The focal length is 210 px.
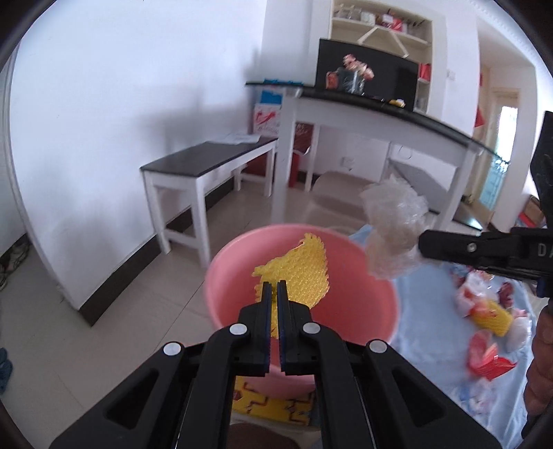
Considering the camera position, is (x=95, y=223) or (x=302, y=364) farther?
(x=95, y=223)

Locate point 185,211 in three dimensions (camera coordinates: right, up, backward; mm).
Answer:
(-512, 129, -1138)

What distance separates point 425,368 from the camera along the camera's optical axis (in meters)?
0.17

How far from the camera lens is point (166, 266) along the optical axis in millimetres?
911

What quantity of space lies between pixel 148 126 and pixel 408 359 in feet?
3.42

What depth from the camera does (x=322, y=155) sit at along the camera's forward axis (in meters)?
1.74

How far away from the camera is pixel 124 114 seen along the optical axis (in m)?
0.55

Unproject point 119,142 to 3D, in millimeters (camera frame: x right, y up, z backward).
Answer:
(-582, 342, -582)

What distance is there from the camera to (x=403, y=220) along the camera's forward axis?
0.416ft

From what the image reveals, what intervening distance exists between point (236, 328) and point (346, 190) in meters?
0.61

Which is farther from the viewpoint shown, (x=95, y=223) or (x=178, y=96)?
(x=178, y=96)

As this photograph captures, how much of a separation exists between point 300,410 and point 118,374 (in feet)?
2.08

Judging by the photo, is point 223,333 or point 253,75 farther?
point 253,75

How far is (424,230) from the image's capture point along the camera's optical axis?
11.6cm

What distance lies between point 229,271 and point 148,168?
729 mm

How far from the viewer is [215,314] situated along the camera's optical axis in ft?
0.60

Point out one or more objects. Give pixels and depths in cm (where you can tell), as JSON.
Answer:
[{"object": "white table", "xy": [362, 114], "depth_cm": 50.0}, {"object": "low dark-topped bench", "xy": [207, 162], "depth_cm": 79.0}, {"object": "pink bucket", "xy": [366, 304], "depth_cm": 26.7}, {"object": "bubble wrap", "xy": [392, 231], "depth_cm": 13.0}, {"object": "light blue cloth", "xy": [442, 349]}, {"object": "yellow foam net", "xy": [297, 273]}]

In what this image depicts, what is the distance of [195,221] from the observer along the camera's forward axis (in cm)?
78.7
